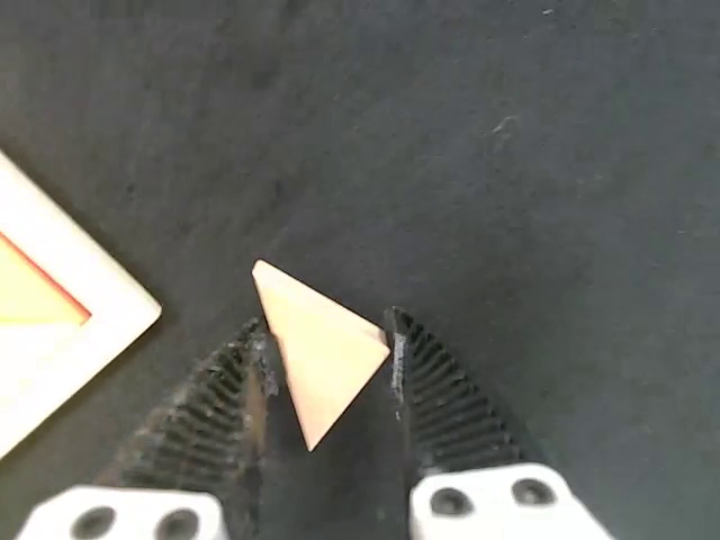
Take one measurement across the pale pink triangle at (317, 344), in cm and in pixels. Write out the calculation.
Physical size ~ 2.7 cm
Endpoints: (281, 356), (376, 326)
Size in the image = sqrt((376 - 281)**2 + (356 - 326)**2) = 100 px
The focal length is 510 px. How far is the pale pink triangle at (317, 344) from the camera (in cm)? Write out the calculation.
Depth = focal length * physical size / size in the image = 510 * 2.7 / 100 = 13.8 cm
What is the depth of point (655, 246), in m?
0.18
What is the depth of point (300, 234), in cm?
14.1
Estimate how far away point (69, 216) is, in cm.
12.2
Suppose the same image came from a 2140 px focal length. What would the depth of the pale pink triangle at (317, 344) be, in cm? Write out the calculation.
Depth = focal length * physical size / size in the image = 2140 * 2.7 / 100 = 57.8 cm
